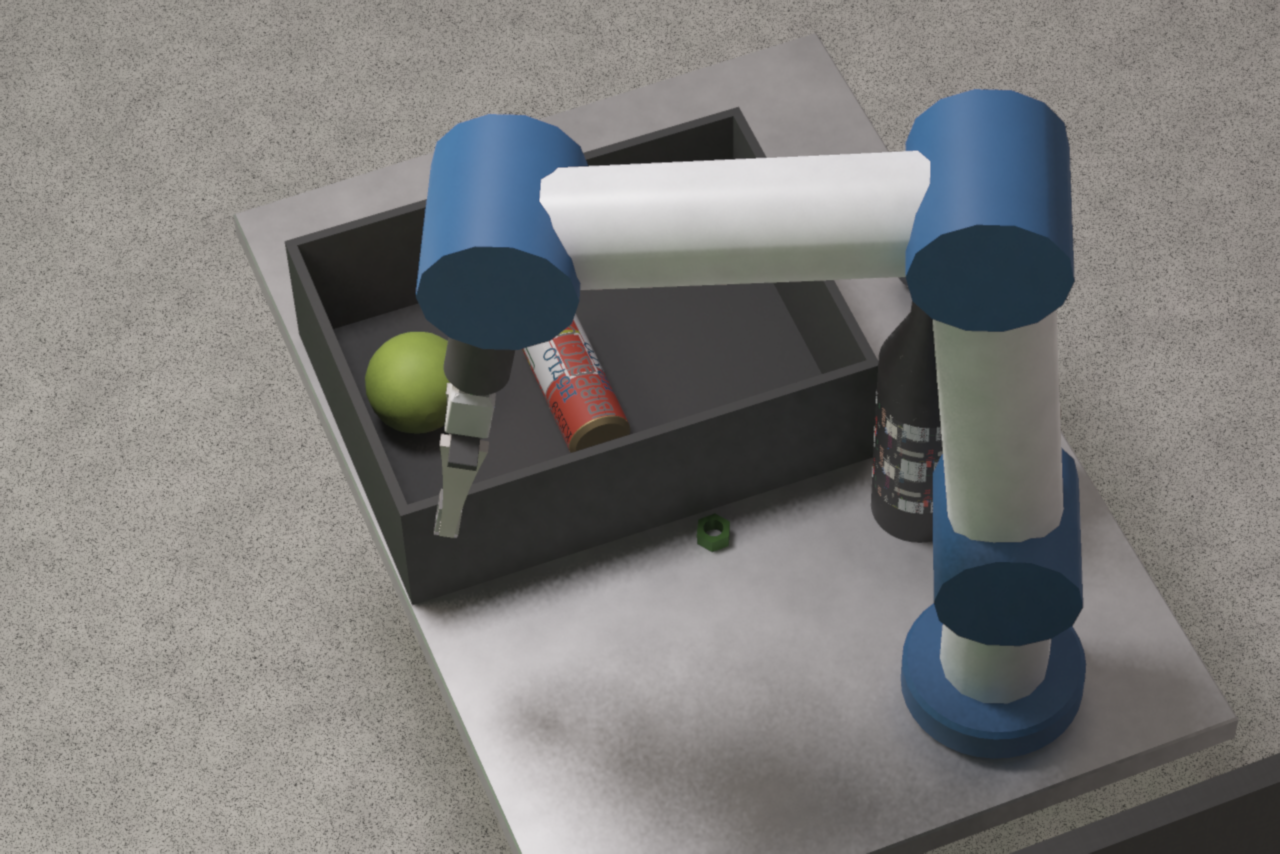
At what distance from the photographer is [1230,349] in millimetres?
3738

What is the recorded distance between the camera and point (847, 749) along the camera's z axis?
2656mm

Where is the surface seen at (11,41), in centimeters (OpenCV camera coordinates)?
(-73.8, -45.2, 406.0)

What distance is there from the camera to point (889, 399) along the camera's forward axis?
2651 mm

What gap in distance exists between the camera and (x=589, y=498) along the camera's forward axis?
2725 millimetres

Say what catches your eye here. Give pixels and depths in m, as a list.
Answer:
- can (577, 389): 2.806 m

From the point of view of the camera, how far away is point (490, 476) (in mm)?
2820

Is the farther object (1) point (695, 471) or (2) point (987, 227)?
(1) point (695, 471)

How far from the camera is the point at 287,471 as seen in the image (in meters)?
3.663

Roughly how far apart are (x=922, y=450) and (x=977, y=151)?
0.503 m

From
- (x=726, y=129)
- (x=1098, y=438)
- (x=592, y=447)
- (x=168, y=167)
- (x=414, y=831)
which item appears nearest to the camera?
(x=592, y=447)

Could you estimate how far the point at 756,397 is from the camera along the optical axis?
271.5 cm

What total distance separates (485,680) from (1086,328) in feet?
4.124

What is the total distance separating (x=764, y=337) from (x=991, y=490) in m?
0.514

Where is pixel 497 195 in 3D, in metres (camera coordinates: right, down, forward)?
(-0.094, -0.152, 2.270)

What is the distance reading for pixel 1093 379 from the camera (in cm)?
371.6

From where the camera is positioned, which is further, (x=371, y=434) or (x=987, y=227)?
(x=371, y=434)

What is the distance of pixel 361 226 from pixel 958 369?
681 millimetres
